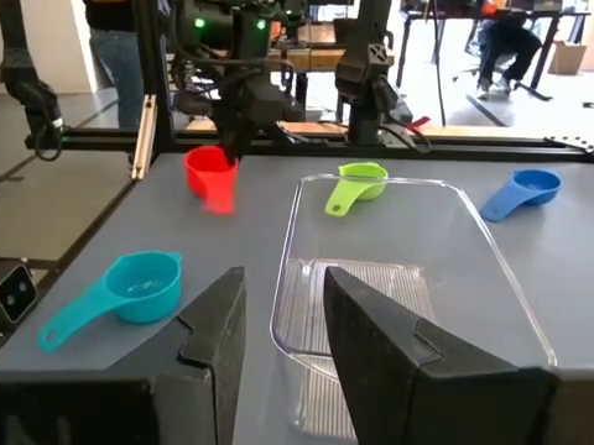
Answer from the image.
How far from the camera would you say the red cup @ (213,177) is? Use inches. Just the number. Answer: 22.5
From the camera's viewpoint, is point (366,312) closer in than the basket @ (395,272)? Answer: Yes
What distance is there between point (352,82) and the basket @ (395,272)? Use inches. Just the number. Answer: 13.8
Which one is closer up, point (352,82) or point (589,235)? Answer: point (589,235)
How far would I have to move to get from point (366,312) to the red cup @ (213,177) in a straight line? Use inches. Just the number. Answer: 20.3
